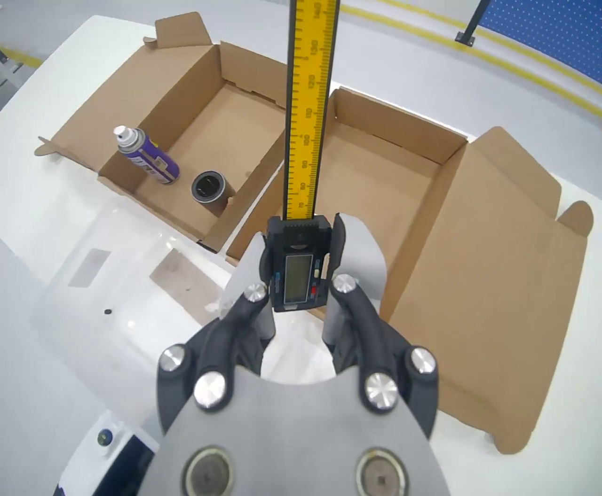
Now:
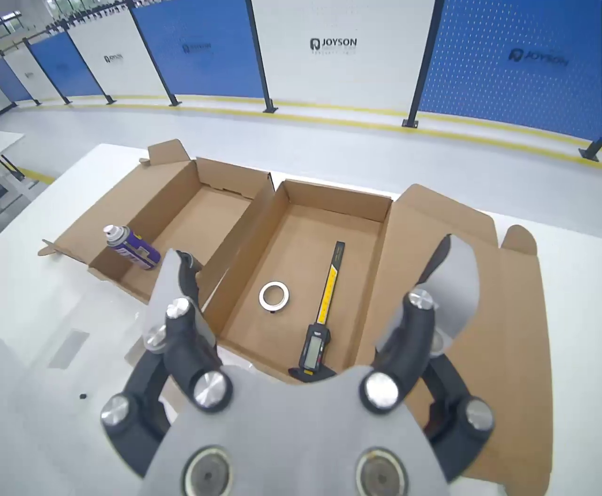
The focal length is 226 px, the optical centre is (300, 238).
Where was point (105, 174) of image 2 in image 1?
[101, 56]
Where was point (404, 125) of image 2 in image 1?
[458, 39]
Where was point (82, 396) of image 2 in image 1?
[106, 312]
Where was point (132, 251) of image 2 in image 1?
[149, 162]
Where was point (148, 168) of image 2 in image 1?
[155, 52]
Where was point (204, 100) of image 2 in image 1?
out of view
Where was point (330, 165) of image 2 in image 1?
[361, 76]
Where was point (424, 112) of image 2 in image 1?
[485, 29]
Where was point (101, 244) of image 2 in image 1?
[109, 147]
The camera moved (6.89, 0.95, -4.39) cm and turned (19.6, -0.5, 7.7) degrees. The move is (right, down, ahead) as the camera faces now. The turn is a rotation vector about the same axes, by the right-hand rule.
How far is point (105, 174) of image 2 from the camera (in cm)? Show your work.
Match in image 1: (101, 56)
Lens distortion: too large to triangulate
Depth ≈ 66.6 cm
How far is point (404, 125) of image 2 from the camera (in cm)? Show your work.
Match in image 1: (458, 39)
Lens distortion: too large to triangulate
Depth ≈ 201.2 cm
